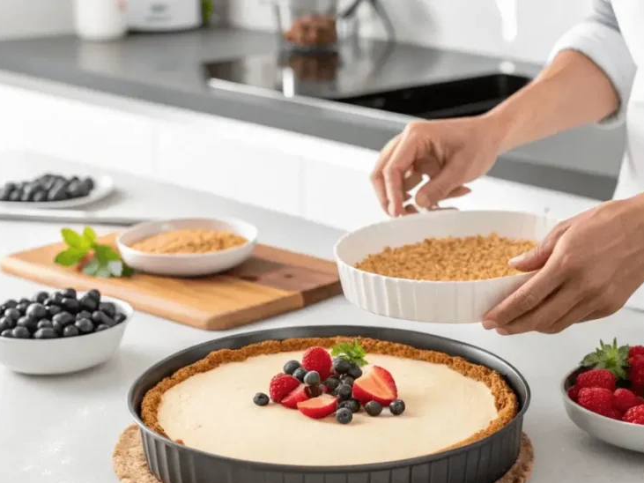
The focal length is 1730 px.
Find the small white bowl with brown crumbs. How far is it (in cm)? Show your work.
Position in the image: (438, 263)
Edge pixels: (341, 278), (553, 225)
Span in the image = sqrt((553 - 341)^2 + (278 - 225)^2) = 219 px
Physical span: about 17.6 cm
Distance = focal length * physical span / span in the image = 1730 * 17.6 / 219 = 139.0 cm
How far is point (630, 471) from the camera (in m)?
1.271
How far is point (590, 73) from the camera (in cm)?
166.0
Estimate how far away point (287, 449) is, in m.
1.214
